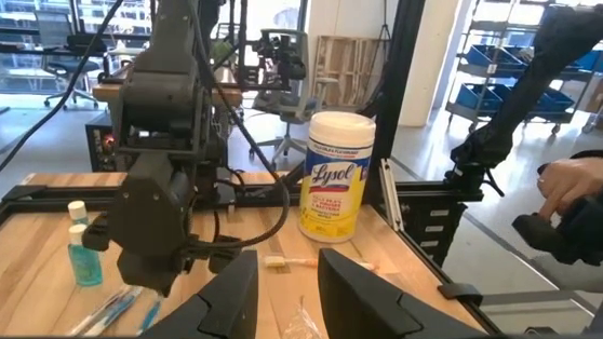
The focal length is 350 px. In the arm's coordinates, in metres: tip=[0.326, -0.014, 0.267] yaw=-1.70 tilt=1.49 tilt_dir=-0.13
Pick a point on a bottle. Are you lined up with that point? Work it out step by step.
Bottle: pixel (85, 262)
Where the gripper would land if it went straight down: below the picture
Error right in the picture ≈ -0.241 m
Error up in the picture ≈ 0.303 m
Picture right, in the arm's axes = (cos(yaw), sin(yaw)) = (cos(-1.70), sin(-1.70)) = (-0.129, -0.992)
Picture up, in the arm's axes = (-sin(yaw), cos(yaw)) = (0.992, -0.129)
Move = error right · picture right + error up · picture up = -0.241 · (-0.129, -0.992) + 0.303 · (0.992, -0.129) = (0.332, 0.200) m
New position = tip + move = (0.326, -0.014) + (0.332, 0.200) = (0.658, 0.186) m
Distance to move = √(0.332² + 0.200²) = 0.388 m
Lined up (within 0.02 m)? 0.388 ≥ 0.02, so no
